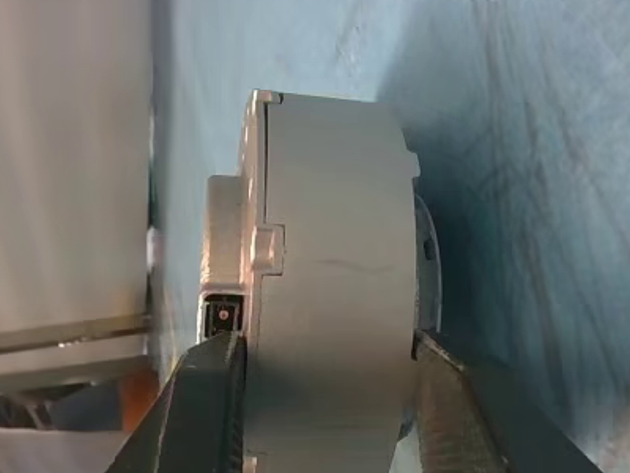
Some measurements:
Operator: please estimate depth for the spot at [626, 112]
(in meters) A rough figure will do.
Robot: 0.09 m
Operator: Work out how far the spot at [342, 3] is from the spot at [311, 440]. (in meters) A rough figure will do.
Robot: 0.13 m
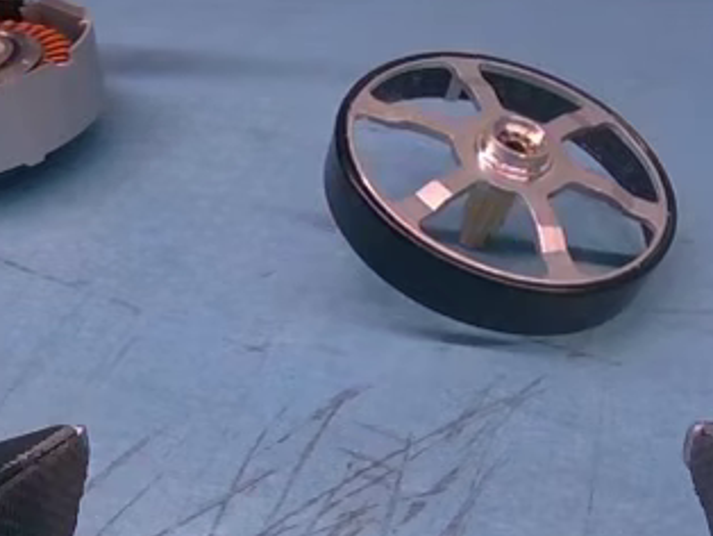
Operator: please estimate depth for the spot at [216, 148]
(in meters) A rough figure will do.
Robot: 0.30 m
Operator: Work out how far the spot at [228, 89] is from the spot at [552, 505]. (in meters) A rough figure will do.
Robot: 0.22 m
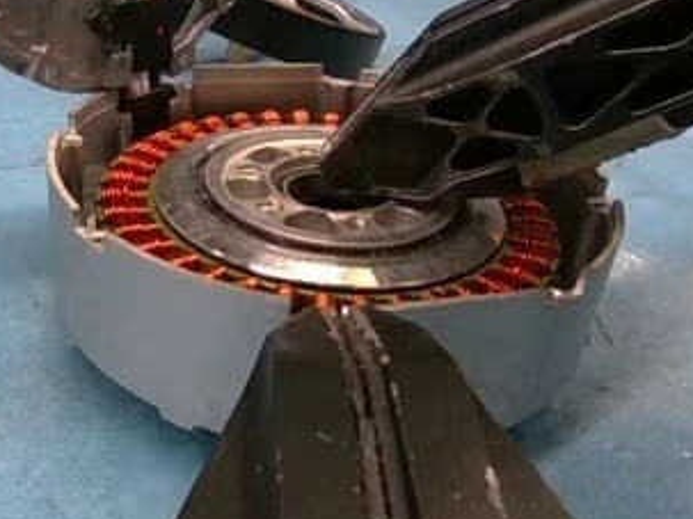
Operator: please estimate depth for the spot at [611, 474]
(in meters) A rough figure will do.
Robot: 0.15 m
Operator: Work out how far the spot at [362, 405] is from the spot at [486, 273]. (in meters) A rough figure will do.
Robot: 0.07 m
